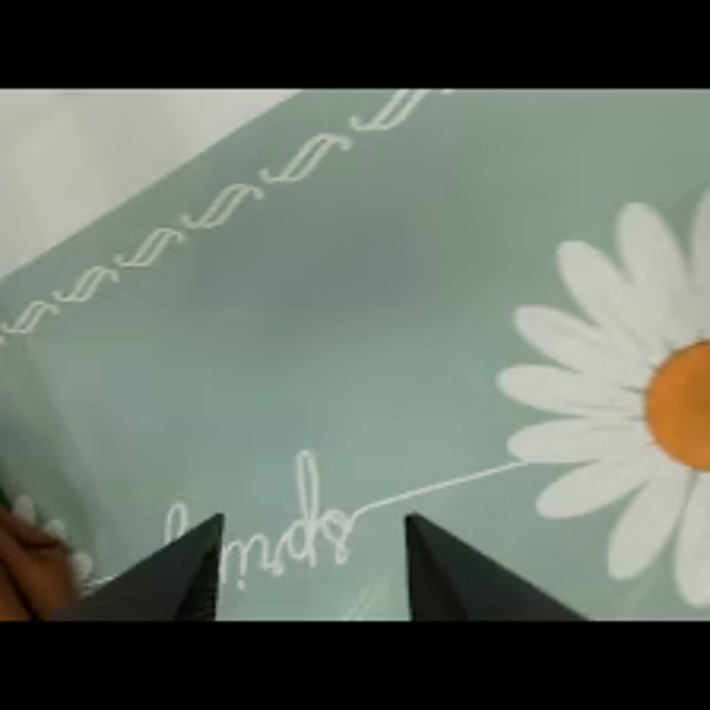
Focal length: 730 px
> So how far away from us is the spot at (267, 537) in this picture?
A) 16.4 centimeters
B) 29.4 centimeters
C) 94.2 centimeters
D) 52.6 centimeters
B
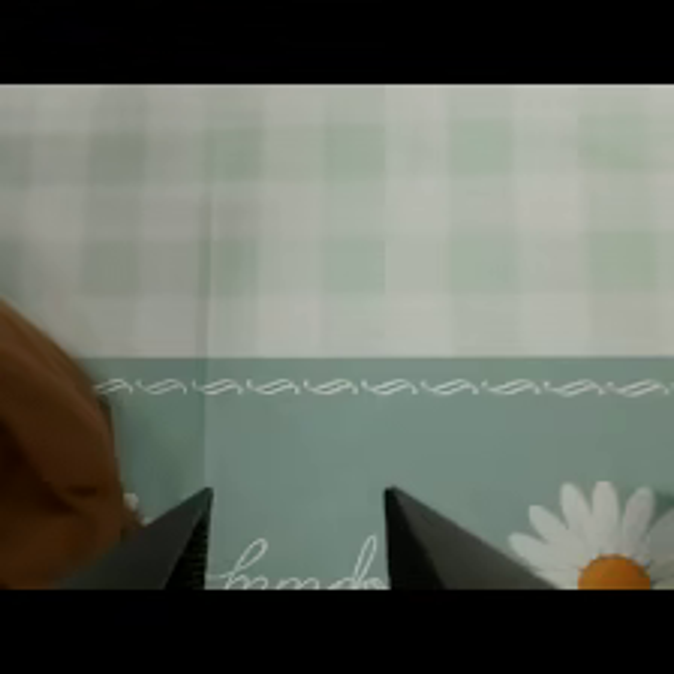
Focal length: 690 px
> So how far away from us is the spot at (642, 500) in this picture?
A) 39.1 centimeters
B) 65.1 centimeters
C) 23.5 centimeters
A
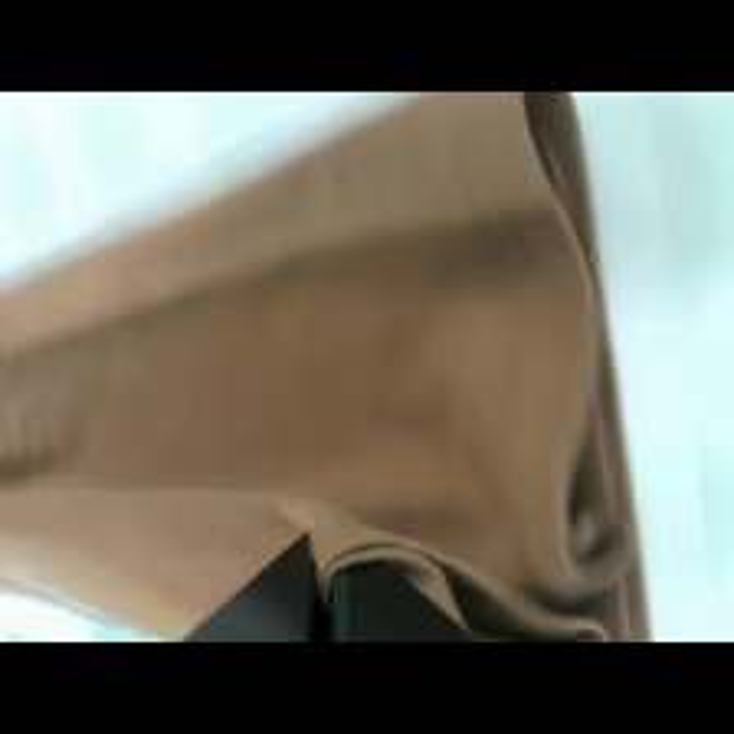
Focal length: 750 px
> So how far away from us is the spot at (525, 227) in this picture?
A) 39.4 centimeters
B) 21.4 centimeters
B
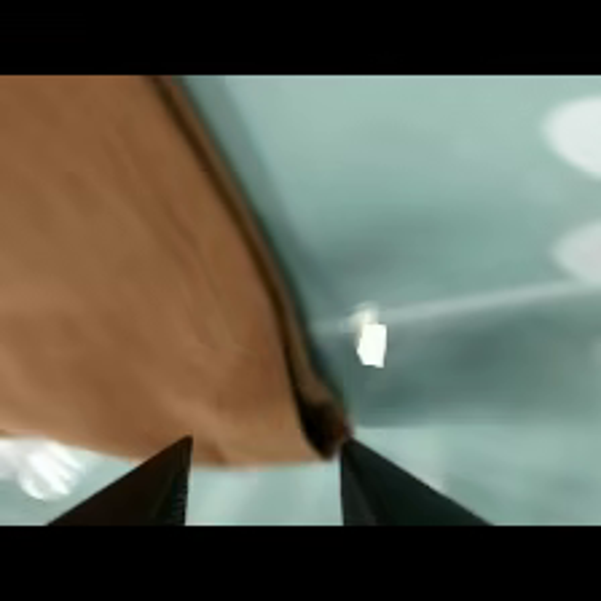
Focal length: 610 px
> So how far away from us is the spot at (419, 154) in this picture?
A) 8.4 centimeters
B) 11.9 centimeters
B
